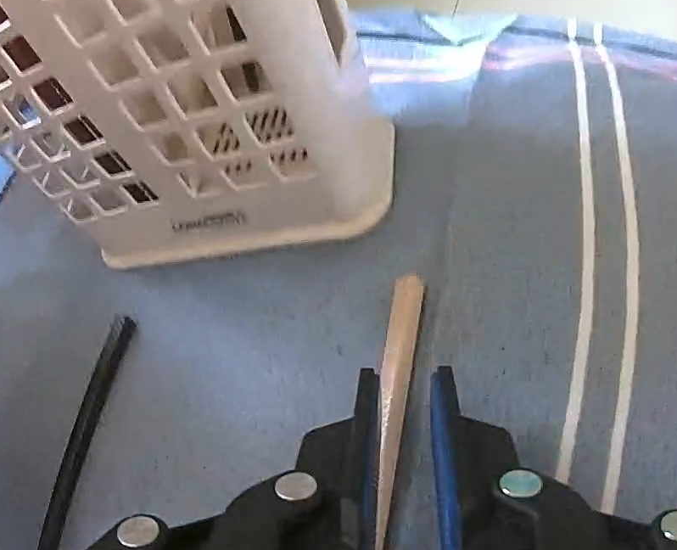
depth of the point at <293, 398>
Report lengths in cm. The point at <293, 398> is at a depth of 15.8 cm.
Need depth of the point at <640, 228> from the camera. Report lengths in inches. The camera sees the point at <640, 228> at a depth of 5.5 in.
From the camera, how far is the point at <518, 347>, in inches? The point at <518, 347> sits 5.5 in from the camera.
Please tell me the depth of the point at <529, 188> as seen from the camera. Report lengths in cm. The estimated depth of the point at <529, 188> from the camera is 16.4 cm.
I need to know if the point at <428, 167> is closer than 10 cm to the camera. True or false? false
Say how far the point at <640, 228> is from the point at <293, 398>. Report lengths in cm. distance from the point at <640, 228> to the point at <293, 398> is roughly 11.9 cm
